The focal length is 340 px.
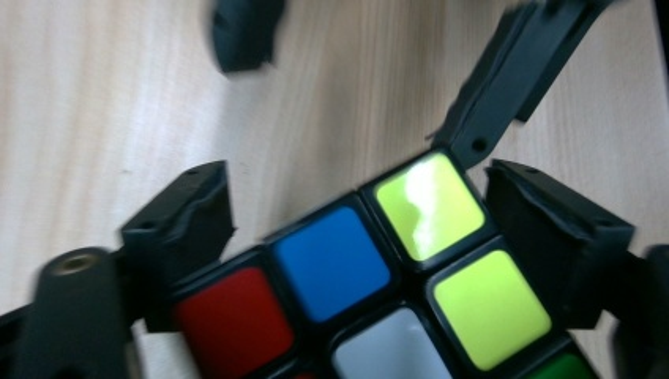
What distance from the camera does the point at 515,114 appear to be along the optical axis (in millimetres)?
70

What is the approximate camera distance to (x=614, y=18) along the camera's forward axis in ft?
0.45

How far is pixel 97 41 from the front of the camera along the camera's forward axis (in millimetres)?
140

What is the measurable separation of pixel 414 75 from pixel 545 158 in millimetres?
56

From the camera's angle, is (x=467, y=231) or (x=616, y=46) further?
(x=616, y=46)

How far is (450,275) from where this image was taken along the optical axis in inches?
2.17

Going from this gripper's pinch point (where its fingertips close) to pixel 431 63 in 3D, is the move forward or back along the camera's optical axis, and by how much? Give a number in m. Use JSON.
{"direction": "forward", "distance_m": 0.022}

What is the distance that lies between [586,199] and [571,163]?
70 mm

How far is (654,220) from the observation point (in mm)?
115

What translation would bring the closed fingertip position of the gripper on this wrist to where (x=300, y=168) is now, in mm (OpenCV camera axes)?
(-22, -10, 12)

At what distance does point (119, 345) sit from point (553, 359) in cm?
5.9

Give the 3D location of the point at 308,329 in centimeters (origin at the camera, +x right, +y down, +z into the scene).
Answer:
(-0.4, 2.2, 5.3)

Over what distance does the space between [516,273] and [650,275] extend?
0.064 ft

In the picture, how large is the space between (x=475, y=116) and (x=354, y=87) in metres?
0.07

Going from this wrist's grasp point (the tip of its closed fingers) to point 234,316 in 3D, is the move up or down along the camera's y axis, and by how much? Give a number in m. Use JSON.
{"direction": "down", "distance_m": 0.018}

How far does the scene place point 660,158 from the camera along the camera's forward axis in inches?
4.75

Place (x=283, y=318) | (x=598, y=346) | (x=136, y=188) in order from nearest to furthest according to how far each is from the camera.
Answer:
(x=283, y=318)
(x=598, y=346)
(x=136, y=188)

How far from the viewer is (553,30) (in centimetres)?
6.3

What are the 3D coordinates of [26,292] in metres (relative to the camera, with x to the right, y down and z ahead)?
(-0.104, 0.035, 0.115)

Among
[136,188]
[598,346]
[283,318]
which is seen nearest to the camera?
[283,318]

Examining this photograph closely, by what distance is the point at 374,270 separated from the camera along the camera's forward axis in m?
0.06

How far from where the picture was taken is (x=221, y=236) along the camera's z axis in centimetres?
7.8

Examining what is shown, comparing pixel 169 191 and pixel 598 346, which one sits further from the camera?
pixel 598 346

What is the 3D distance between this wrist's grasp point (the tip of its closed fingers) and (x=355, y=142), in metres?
0.02

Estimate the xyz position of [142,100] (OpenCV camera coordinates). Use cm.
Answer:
(-7.5, -3.5, 13.2)

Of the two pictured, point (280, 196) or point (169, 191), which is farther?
point (280, 196)

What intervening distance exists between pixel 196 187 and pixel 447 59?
0.11 meters
